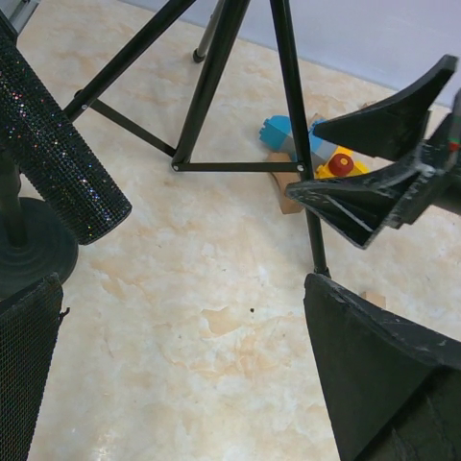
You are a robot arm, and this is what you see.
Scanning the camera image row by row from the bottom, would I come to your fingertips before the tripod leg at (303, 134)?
Yes.
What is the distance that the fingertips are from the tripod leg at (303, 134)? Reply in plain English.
About 243 millimeters.
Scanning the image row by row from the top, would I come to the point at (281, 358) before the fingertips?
No.
